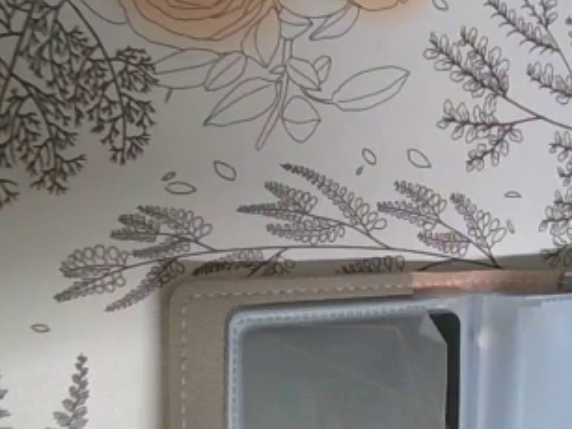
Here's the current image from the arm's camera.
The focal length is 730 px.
Q: At what distance from the camera does point (435, 219) appear?
A: 17.6 cm
Q: Tell which is farther away: point (84, 282) or point (446, 258).
A: point (446, 258)
Q: So how far is point (360, 34) from point (84, 282)?
A: 8.1 cm
Q: Identify whichever of point (360, 34) and point (25, 239) lies farther from the camera.
A: point (360, 34)
Q: Point (379, 265) — depth?
A: 17.1 cm
Q: What's the range from the camera to point (448, 69)?
A: 17.4 cm
Q: how far is point (435, 219) from point (379, 265) in real life
A: 1.8 cm
